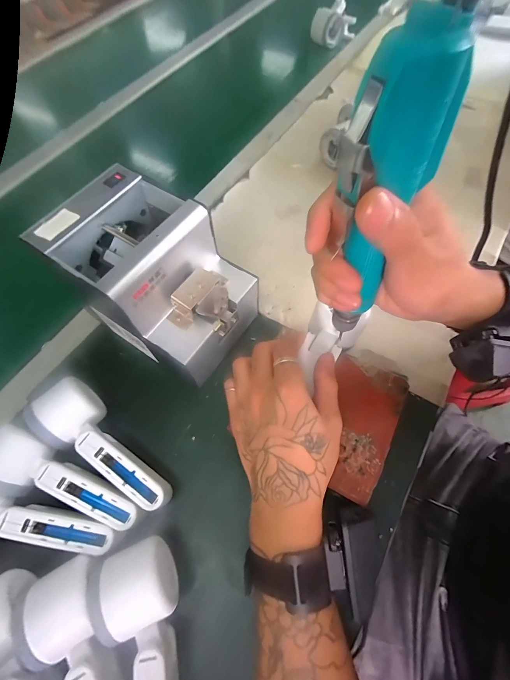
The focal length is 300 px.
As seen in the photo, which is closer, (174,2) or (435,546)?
(435,546)

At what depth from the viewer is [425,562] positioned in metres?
0.368

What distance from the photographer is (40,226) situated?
27.3cm

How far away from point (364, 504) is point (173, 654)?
19.4 cm

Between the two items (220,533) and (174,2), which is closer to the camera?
(220,533)

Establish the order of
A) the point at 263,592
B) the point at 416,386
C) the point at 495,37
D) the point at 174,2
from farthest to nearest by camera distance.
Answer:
the point at 174,2, the point at 495,37, the point at 416,386, the point at 263,592

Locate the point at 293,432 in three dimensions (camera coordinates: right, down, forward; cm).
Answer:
(3.0, 7.0, 23.3)

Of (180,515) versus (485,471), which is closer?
(180,515)

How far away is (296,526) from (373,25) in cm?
106.2

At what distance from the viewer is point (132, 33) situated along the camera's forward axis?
1.063m

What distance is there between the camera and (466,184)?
0.486 meters

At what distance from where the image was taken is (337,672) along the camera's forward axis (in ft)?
0.650

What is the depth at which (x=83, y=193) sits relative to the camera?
294 millimetres

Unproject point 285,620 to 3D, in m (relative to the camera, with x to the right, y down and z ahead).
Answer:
(0.021, 0.188, 0.204)

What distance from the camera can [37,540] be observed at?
259mm

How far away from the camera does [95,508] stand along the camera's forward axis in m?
0.272

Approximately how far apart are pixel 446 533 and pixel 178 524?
317 millimetres

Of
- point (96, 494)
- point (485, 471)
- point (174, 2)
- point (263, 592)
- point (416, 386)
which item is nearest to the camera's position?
point (263, 592)

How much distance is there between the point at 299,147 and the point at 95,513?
0.606 m

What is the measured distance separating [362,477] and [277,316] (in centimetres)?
20.6

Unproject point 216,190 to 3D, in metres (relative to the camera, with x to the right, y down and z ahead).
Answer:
(-0.065, -0.252, 0.513)

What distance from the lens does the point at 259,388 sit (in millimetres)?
258

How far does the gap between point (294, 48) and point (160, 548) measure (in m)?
1.700
